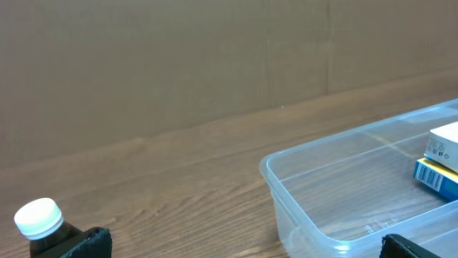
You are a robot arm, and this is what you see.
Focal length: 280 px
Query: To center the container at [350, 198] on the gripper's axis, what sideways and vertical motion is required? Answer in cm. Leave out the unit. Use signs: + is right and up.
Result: (13.4, -14.6)
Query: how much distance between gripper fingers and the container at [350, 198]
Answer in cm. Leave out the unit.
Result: 29.5
